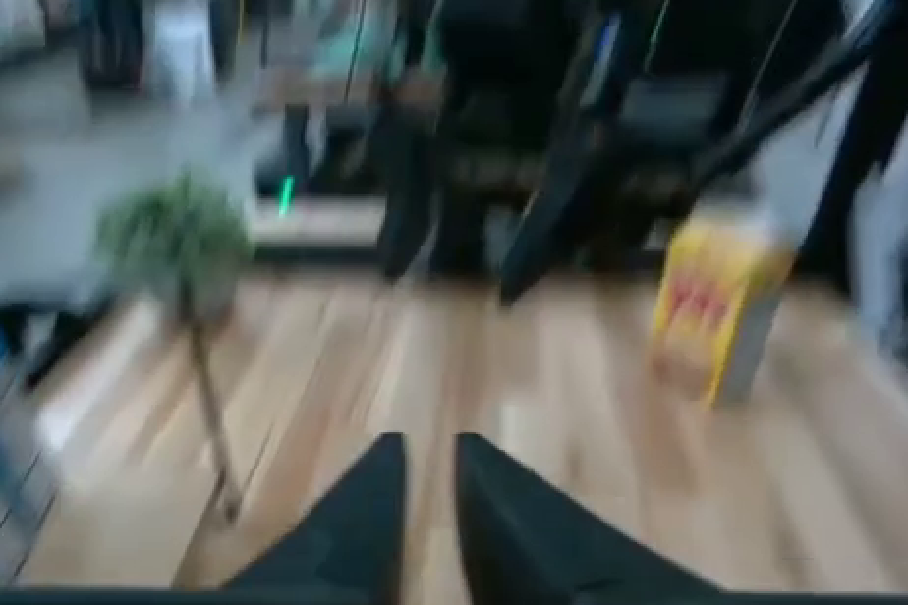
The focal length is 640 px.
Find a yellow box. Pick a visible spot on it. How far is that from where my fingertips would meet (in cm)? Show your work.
Where the fingertips would meet: at (436, 465), depth ≈ 11.0 cm
Yellow box: at (730, 258), depth ≈ 45.0 cm
Forward = object depth - fingertip depth = 45.0 - 11.0 = 34.0 cm
Right of the fingertips ≈ 24.1 cm
Down from the fingertips ≈ -8.7 cm
Total distance = √(forward² + right² + down²) = √(34.0² + 24.1² + (-8.7)²) = 42.6 cm
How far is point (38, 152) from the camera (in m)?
4.347
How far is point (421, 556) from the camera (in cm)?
39.7
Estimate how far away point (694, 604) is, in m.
0.040
